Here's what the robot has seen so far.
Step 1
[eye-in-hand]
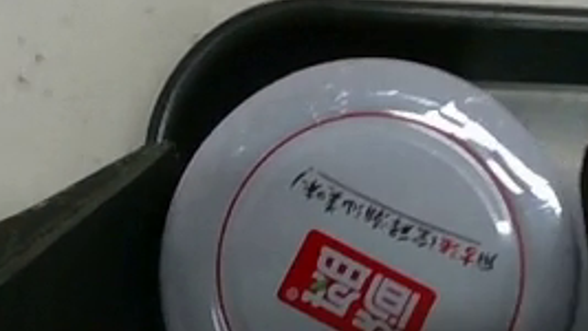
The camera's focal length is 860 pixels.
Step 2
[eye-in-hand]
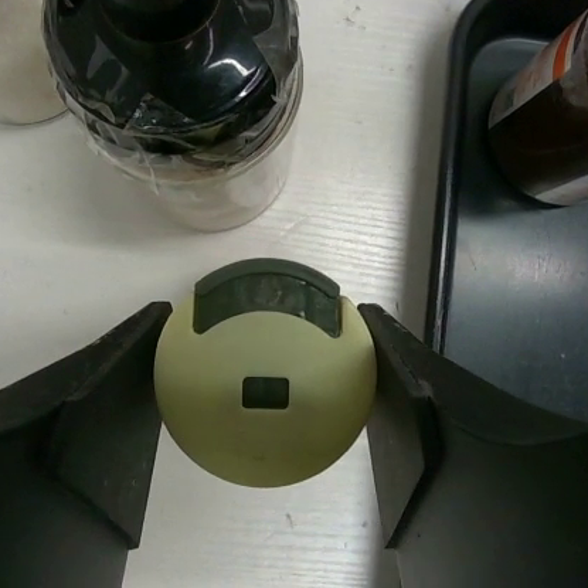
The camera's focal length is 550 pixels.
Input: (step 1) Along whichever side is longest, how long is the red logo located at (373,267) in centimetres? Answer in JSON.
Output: {"estimate_cm": 2.1}
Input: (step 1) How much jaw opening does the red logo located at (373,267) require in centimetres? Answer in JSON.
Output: {"estimate_cm": 1.1}
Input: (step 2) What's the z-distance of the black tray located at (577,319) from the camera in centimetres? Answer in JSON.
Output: {"estimate_cm": 23.0}
